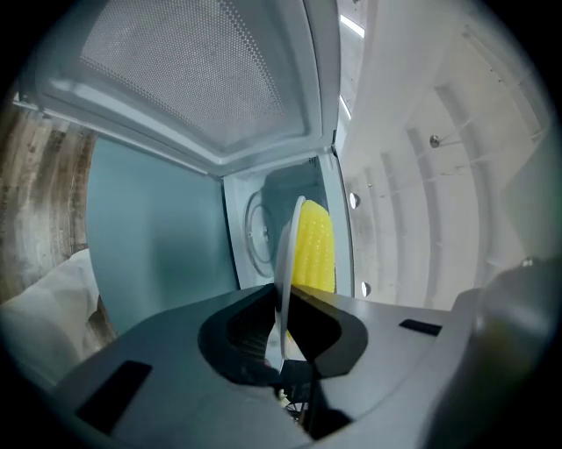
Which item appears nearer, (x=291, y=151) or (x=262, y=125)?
(x=262, y=125)

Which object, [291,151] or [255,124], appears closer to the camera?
[255,124]

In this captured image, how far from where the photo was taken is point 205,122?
0.415 feet

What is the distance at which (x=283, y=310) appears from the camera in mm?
88

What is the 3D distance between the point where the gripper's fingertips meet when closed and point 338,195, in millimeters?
169

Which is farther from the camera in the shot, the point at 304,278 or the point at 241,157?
the point at 241,157

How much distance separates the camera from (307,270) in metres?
0.104

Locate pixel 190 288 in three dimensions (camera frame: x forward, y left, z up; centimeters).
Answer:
(17.7, 14.4, -10.7)

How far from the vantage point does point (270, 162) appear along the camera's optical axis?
0.240 metres

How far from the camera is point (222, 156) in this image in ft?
0.676

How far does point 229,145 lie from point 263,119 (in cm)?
7.2

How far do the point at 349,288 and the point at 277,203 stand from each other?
0.341 meters

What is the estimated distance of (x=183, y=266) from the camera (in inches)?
6.89

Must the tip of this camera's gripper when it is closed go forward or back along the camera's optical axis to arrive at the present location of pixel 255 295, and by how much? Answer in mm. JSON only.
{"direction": "back", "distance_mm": 26}

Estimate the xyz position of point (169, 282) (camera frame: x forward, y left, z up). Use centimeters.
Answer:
(14.7, 15.7, -8.5)

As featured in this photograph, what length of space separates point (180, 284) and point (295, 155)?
0.939ft

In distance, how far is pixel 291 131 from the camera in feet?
0.547

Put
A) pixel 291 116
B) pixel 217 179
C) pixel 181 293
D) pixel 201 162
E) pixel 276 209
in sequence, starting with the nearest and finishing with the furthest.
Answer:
pixel 291 116 < pixel 181 293 < pixel 201 162 < pixel 217 179 < pixel 276 209

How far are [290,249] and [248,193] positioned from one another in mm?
244

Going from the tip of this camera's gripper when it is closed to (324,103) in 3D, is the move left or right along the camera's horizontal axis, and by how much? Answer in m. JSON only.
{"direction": "right", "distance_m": 0.041}

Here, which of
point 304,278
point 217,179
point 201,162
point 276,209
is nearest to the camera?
point 304,278

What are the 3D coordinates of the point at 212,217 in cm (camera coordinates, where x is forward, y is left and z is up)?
(25.3, 13.8, 1.0)

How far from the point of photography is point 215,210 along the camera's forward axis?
0.861ft

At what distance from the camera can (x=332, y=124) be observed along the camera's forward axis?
0.149 meters

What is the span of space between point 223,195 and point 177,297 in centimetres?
22.7

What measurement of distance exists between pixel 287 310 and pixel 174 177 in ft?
0.786

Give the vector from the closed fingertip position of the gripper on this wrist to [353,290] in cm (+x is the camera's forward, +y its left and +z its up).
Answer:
(10.3, -12.7, -7.3)
